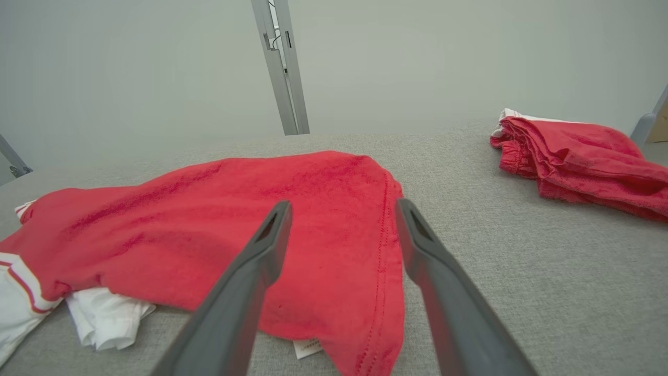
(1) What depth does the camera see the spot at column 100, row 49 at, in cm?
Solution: 64.2 cm
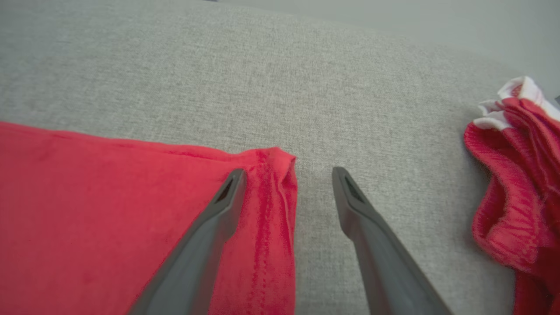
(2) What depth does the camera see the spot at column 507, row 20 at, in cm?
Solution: 39.5 cm
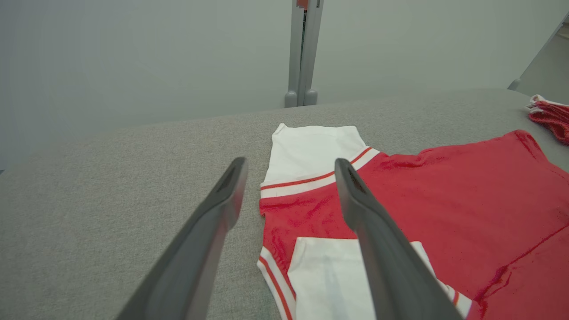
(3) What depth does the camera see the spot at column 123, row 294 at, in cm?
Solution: 17.1 cm
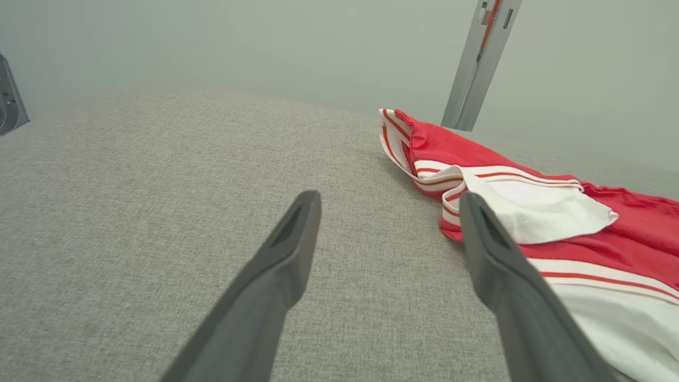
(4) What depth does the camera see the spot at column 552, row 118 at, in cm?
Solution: 70.9 cm
